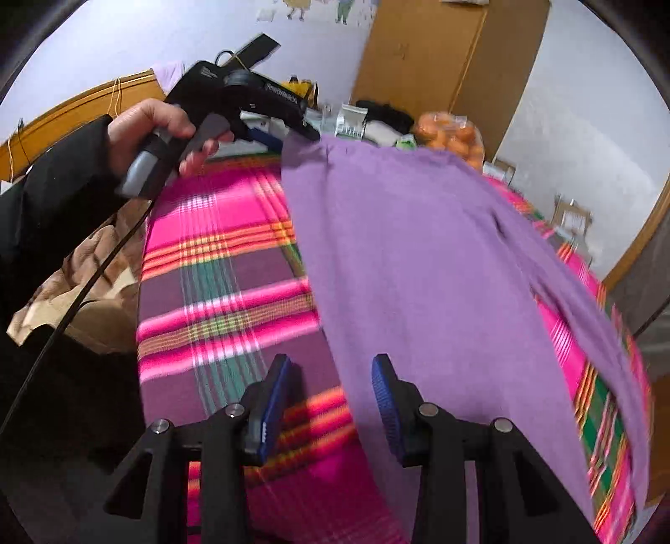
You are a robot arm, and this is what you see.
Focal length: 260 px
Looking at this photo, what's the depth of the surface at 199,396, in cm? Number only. 11
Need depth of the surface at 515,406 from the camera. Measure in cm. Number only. 13
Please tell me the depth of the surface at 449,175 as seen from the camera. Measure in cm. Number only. 35
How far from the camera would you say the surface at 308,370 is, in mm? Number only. 129
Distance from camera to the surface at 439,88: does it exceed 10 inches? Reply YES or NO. YES.
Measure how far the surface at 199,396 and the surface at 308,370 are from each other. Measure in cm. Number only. 6
